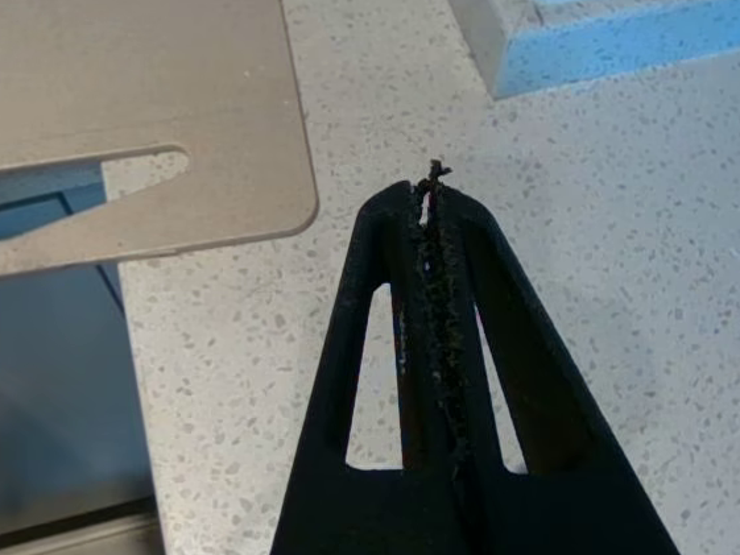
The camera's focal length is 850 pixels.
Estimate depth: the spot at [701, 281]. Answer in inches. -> 17.0 in
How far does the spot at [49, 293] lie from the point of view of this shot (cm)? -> 48.7 cm
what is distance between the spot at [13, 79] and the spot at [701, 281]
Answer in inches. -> 14.4 in
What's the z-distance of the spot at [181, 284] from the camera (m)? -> 0.404 m
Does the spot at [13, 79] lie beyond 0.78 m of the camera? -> No
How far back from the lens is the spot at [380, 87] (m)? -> 0.456 m
